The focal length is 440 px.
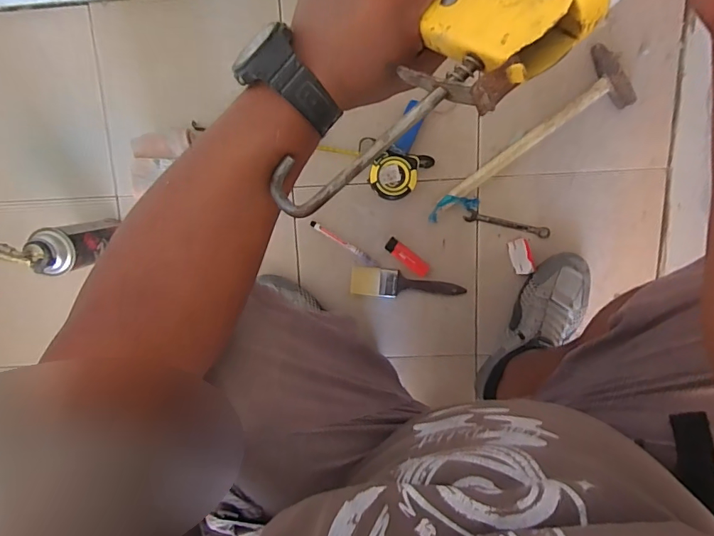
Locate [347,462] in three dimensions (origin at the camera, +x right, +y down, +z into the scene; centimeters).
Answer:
(-0.8, 16.1, 36.3)

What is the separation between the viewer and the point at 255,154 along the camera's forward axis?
268 millimetres

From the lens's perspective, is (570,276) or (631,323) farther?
(570,276)

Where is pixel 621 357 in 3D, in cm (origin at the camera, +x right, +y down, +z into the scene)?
(25.2, 8.6, 43.4)

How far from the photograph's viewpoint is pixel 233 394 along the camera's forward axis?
1.057 ft

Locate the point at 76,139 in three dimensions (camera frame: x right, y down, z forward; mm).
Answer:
(-471, -215, 711)

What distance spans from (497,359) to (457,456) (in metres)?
0.426

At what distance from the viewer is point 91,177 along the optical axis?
75.9 cm

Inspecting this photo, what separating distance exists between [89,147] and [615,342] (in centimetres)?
81.0

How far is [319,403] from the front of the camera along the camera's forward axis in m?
0.366

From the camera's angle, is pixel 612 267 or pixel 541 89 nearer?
pixel 541 89

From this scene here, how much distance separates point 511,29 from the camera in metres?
0.211

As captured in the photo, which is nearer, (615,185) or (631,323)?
(631,323)

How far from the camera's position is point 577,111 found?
67.8 cm

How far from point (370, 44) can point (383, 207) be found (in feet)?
1.566

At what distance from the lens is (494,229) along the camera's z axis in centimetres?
72.9

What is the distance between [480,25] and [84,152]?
2.412 ft

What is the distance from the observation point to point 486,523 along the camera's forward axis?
25.6 cm

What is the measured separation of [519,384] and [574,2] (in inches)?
22.65

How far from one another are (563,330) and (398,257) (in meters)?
0.279

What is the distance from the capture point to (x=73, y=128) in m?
0.704
